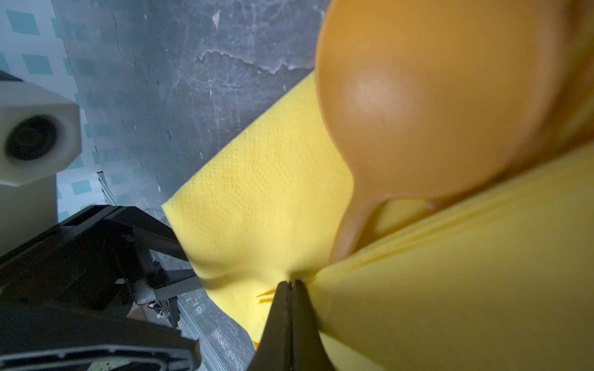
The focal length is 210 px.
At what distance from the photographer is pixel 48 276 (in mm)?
101

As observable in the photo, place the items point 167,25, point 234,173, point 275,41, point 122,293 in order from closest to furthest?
point 275,41
point 234,173
point 167,25
point 122,293

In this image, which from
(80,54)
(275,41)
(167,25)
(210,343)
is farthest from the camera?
(80,54)

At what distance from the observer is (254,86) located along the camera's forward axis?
3.22 inches

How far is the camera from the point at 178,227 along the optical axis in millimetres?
104

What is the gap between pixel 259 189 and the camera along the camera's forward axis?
0.089 metres

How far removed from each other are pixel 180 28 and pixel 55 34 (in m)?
0.507

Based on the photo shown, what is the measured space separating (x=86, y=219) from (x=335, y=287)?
0.155 meters

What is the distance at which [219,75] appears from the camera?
0.310ft

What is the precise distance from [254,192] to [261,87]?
40mm

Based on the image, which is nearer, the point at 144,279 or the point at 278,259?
the point at 278,259

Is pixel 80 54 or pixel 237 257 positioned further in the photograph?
pixel 80 54

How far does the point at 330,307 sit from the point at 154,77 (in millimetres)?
165

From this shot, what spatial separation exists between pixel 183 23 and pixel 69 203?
0.609 metres

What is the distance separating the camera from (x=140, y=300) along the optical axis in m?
0.150

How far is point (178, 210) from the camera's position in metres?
0.101

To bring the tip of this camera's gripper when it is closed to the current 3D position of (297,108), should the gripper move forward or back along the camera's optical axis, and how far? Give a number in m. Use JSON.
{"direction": "back", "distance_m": 0.026}

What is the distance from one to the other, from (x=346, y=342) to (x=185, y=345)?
7.0cm

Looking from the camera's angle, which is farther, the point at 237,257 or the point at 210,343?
the point at 210,343

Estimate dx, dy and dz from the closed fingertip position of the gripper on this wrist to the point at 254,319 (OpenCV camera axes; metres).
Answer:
(-0.022, 0.033, 0.035)

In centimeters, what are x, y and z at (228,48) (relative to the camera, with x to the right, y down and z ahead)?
(-2.6, -5.0, 8.6)

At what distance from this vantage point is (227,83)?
92 millimetres

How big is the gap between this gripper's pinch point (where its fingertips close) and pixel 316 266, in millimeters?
22

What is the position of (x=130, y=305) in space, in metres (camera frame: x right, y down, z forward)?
(-0.114, 0.085, 0.146)

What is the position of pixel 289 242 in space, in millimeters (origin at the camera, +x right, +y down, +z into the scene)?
(-1, 26, 89)

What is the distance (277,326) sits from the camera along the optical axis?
0.067m

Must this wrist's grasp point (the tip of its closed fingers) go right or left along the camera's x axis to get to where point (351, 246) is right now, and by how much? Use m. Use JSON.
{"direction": "right", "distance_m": 0.020}
